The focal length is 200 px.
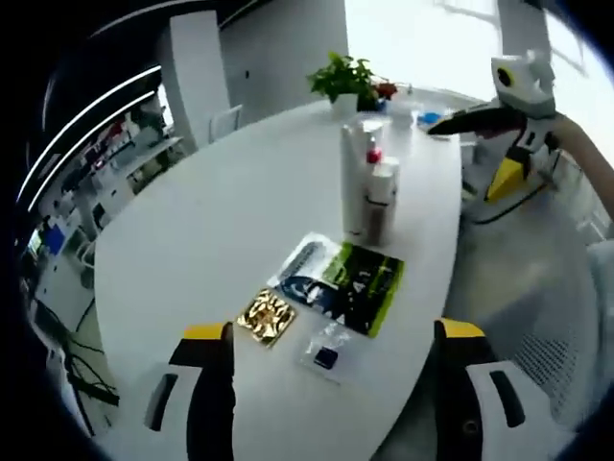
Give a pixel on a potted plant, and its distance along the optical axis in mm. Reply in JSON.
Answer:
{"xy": [345, 82], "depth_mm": 769}

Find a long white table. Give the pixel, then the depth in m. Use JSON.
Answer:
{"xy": [192, 250], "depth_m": 0.339}

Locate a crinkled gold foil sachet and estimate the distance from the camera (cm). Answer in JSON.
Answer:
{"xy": [266, 315], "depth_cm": 24.0}

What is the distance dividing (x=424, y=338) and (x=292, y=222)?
0.281 m

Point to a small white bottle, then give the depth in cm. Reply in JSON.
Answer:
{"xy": [380, 197], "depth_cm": 24.0}

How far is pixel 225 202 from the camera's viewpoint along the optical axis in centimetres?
44.2

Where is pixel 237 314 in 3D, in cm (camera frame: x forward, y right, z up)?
(24.2, -12.0, -10.6)

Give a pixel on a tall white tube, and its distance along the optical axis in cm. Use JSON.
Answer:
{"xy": [353, 182], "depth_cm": 22.4}

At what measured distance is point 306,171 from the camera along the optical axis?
0.495 metres

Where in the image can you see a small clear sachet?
[326, 351]

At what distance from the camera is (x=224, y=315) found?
0.791 ft

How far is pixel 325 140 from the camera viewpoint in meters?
0.659

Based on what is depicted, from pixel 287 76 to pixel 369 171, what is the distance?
2732 mm

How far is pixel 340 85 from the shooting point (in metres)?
0.786

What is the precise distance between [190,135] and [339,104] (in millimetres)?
2163

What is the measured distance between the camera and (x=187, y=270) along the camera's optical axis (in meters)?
0.303

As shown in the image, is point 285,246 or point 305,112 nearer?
point 285,246

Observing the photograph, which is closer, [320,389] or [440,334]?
[440,334]

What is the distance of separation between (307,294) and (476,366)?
0.722ft

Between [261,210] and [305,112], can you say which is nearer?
[261,210]

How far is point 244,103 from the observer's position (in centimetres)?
244.8

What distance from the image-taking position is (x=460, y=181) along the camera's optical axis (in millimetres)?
419

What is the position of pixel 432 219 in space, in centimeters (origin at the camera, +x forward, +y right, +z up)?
(33.2, 19.1, 3.0)
